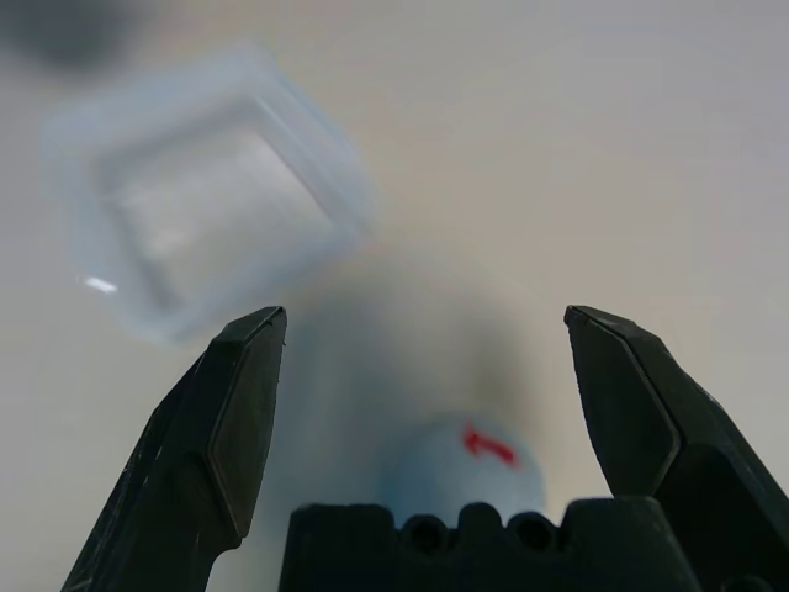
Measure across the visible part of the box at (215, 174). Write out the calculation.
Real size ≈ 14.9 cm
Edge pixels: (78, 246), (326, 117)
Size in pixels = √((326 − 78)² + (246 − 117)²) = 280 px
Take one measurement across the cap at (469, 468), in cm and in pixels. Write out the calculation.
Real size ≈ 5.7 cm
Edge pixels: (384, 480), (533, 460)
Size in pixels = √((533 − 384)² + (480 − 460)²) = 150 px
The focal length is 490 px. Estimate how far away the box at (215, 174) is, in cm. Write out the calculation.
Depth = focal length × real size ÷ size in pixels = 490 × 14.9 ÷ 280 = 26.1 cm
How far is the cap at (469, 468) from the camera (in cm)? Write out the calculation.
Depth = focal length × real size ÷ size in pixels = 490 × 5.7 ÷ 150 = 18.6 cm
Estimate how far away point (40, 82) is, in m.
0.310
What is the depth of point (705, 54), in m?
0.307
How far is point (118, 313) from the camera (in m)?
0.219
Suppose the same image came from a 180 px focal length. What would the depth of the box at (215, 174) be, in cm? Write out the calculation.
Depth = focal length × real size ÷ size in pixels = 180 × 14.9 ÷ 280 = 9.6 cm
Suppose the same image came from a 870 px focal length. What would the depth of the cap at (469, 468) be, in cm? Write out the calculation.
Depth = focal length × real size ÷ size in pixels = 870 × 5.7 ÷ 150 = 33.1 cm
